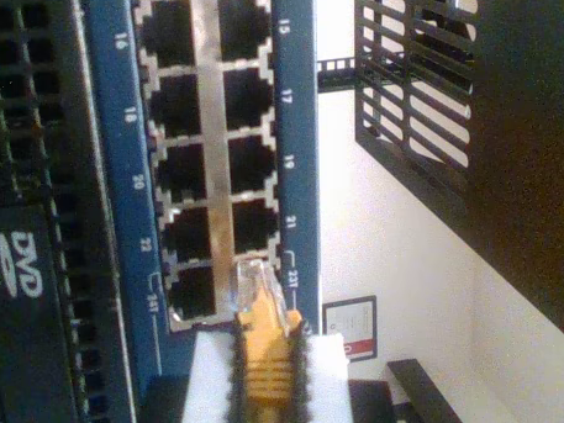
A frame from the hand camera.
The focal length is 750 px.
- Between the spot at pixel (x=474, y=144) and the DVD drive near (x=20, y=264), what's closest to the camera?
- The DVD drive near (x=20, y=264)
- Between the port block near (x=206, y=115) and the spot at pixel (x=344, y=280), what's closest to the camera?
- The port block near (x=206, y=115)
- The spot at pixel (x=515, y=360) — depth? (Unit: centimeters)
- ~419.1 centimeters
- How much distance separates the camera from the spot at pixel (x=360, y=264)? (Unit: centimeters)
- ~435.1 centimeters
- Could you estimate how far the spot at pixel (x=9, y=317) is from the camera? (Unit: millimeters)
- ~141 millimeters
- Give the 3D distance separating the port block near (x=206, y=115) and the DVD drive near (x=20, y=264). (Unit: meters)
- ~0.045 meters
